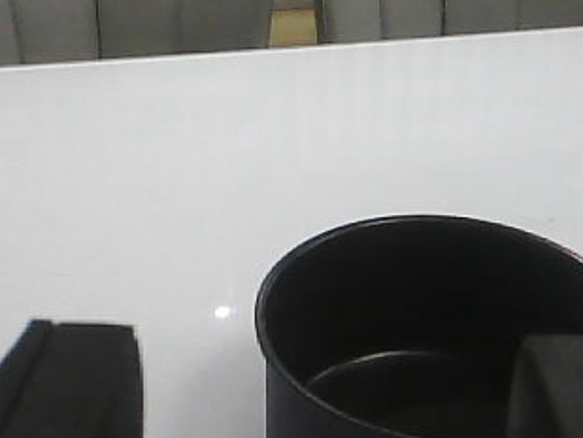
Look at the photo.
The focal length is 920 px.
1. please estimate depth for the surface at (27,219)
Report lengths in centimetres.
65.0 cm
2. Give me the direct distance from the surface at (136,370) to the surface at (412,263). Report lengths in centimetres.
38.1 cm
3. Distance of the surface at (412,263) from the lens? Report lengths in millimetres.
483 mm
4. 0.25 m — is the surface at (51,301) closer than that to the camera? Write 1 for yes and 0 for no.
0
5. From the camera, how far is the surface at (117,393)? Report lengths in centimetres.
10.1 cm
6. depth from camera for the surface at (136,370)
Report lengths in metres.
0.111 m
